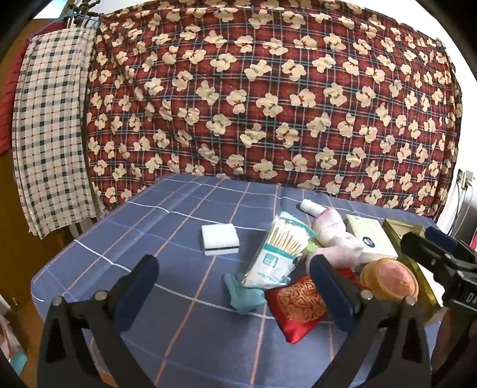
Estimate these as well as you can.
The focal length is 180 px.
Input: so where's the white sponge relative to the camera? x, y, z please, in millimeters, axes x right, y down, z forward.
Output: (-22, 56, 288)
